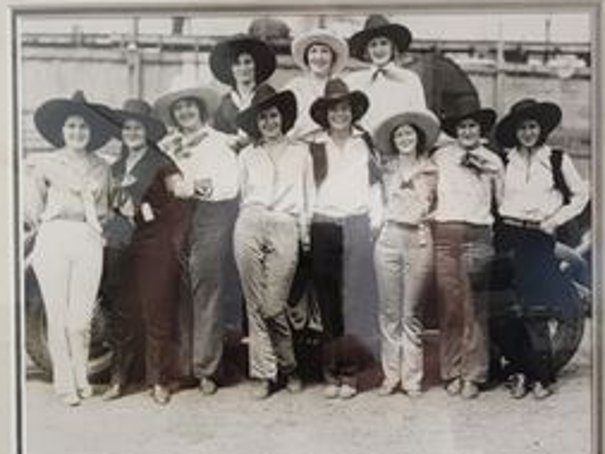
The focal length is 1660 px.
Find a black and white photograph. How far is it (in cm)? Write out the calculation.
Pixel: (307, 235)
Opposite edges: (15, 240), (594, 235)
Size in the image = √((594 − 15)² + (240 − 235)²) = 579 px
Real size ≈ 24.5 cm
Depth = focal length × real size ÷ size in the image = 1660 × 24.5 ÷ 579 = 70.2 cm
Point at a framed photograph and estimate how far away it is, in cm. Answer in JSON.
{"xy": [312, 254], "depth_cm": 70.3}
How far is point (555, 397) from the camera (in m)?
0.702
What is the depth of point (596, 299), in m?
0.702
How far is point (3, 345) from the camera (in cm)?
70.6
